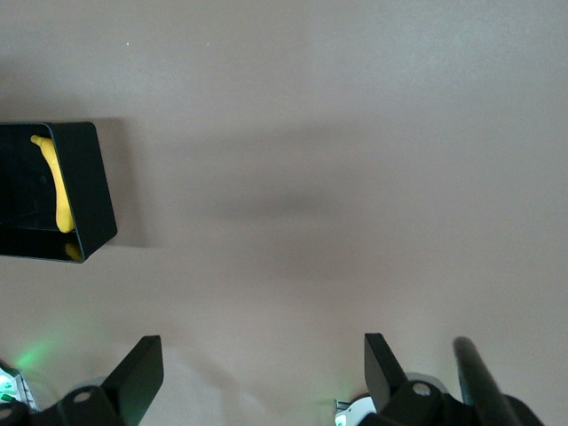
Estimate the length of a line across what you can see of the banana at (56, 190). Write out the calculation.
Physical span ~ 17.6 cm
Endpoints: (40, 137), (69, 231)
Span in pixels = sqrt((69 - 40)**2 + (231 - 137)**2) = 98 px
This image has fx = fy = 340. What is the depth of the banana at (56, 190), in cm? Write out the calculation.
Distance = focal length * physical span / span in pixels = 340 * 17.6 / 98 = 61.1 cm
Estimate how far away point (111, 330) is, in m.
0.787
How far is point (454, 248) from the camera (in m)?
0.538
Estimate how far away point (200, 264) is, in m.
0.663
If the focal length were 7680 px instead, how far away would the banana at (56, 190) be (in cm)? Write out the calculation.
Distance = focal length * physical span / span in pixels = 7680 * 17.6 / 98 = 1379.3 cm
